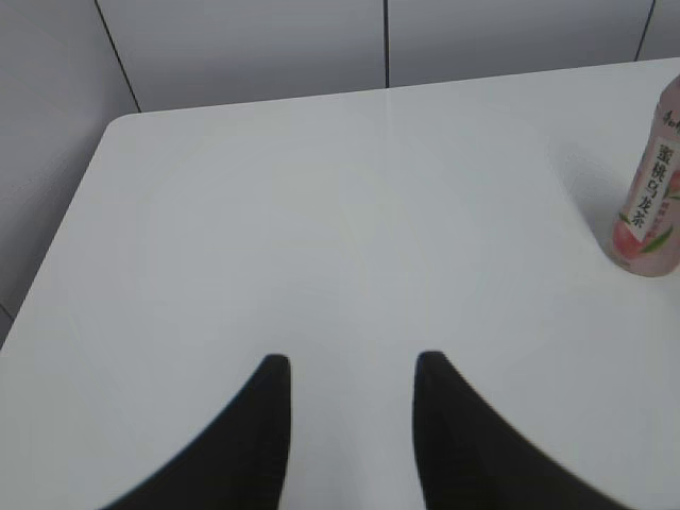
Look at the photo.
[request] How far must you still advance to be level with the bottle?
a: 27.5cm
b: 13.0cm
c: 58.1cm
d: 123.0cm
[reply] a
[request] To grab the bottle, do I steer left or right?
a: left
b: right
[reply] b
